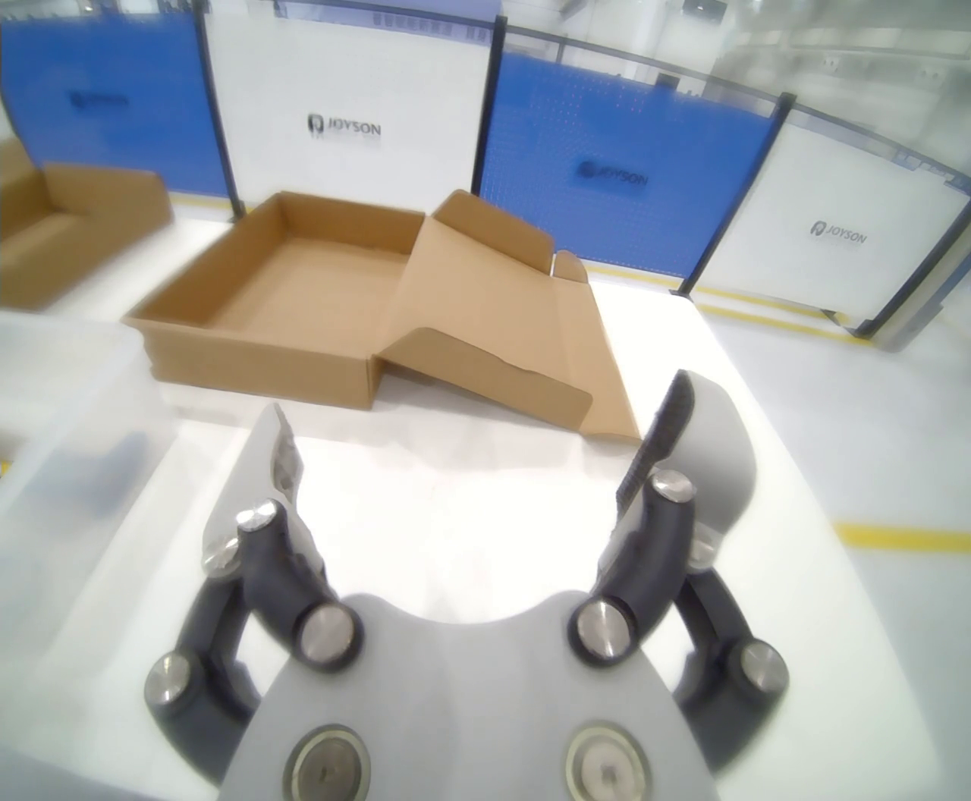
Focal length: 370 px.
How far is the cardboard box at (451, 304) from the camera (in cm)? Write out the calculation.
Real size ≈ 48.9 cm
Opposite edges: (182, 273), (600, 322)
Size in the image = sqrt((600 - 182)^2 + (322 - 273)^2) = 421 px
Depth = focal length * real size / size in the image = 370 * 48.9 / 421 = 43.0 cm
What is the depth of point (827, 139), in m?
1.81
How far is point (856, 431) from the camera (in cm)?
180.0
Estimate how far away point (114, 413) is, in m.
0.22
